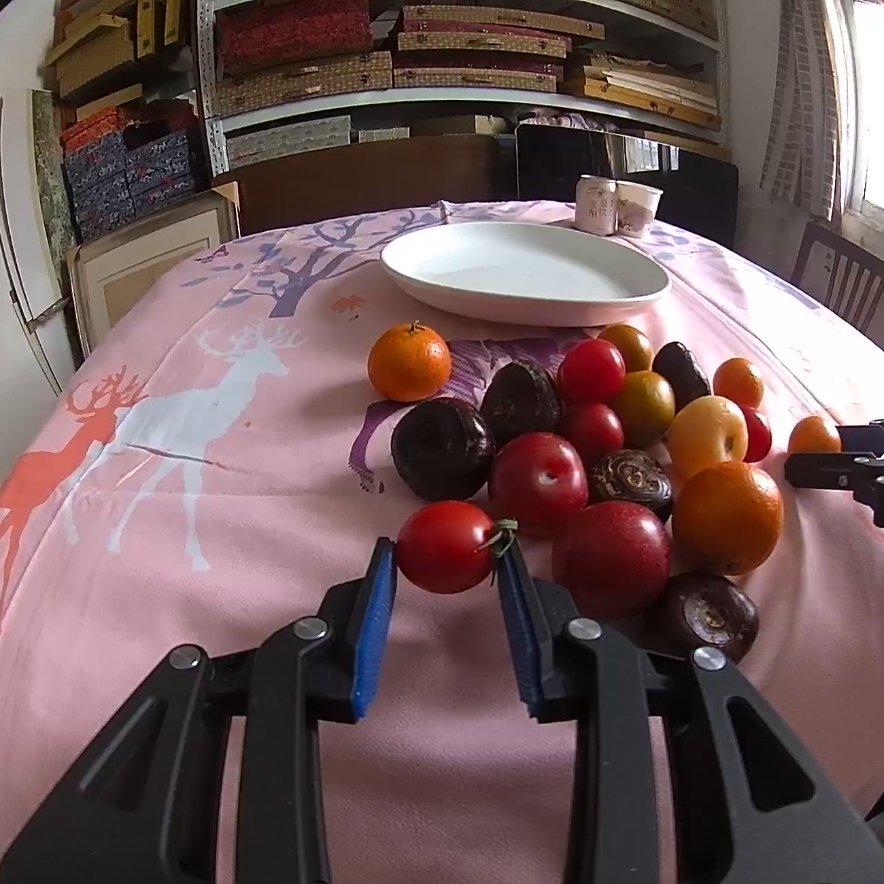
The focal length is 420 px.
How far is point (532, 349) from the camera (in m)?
0.275
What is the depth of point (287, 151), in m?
0.988
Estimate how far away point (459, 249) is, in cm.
40.8
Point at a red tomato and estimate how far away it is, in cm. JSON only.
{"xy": [446, 547], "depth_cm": 11.2}
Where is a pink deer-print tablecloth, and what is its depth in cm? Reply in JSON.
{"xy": [179, 544], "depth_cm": 15.5}
